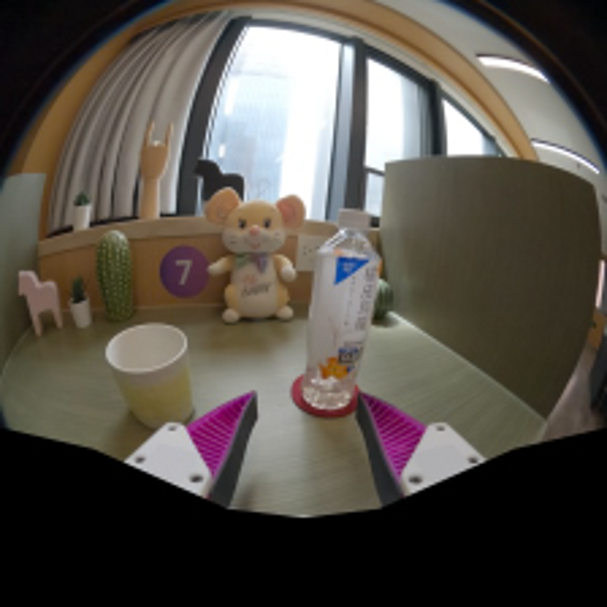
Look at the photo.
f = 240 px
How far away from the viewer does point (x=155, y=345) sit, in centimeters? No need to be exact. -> 23 cm
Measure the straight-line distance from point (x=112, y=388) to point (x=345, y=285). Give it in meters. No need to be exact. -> 0.32 m
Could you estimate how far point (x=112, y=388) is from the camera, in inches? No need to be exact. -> 9 in
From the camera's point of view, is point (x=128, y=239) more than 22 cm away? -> yes
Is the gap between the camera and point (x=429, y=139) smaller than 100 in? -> yes
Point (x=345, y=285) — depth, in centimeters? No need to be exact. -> 21 cm
